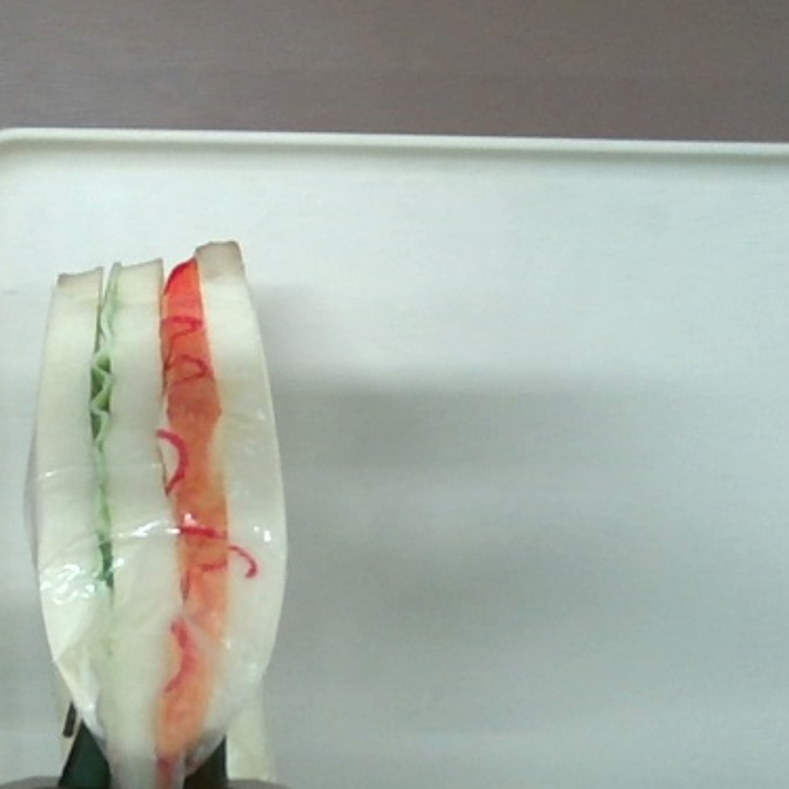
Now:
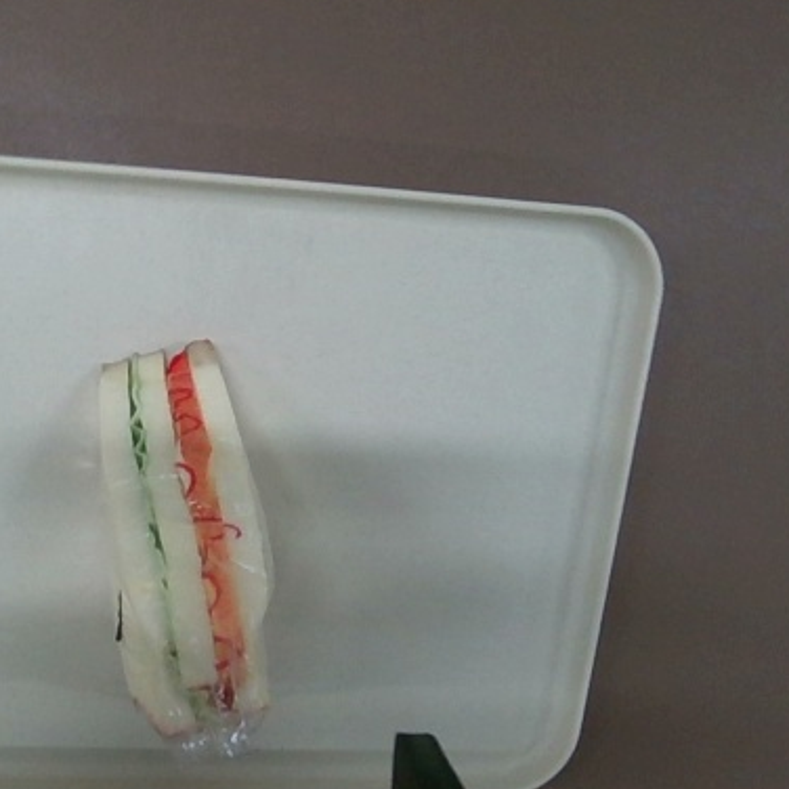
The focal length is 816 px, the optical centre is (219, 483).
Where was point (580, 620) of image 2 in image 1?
out of view
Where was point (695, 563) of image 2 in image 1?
out of view
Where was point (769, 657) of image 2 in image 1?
out of view
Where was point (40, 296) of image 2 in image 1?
[323, 301]
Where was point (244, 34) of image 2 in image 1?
out of view
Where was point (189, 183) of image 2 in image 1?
[509, 152]
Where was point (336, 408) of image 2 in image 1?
[675, 420]
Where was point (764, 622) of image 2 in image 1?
out of view
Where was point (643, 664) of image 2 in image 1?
out of view
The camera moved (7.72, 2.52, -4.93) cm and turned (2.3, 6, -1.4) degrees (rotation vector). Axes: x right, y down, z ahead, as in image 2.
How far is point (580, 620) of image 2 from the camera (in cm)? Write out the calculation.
In image 1: out of view, so can't triangulate
Depth ≈ 37.4 cm
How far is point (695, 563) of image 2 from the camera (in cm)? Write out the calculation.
In image 1: out of view, so can't triangulate
Depth ≈ 37.4 cm
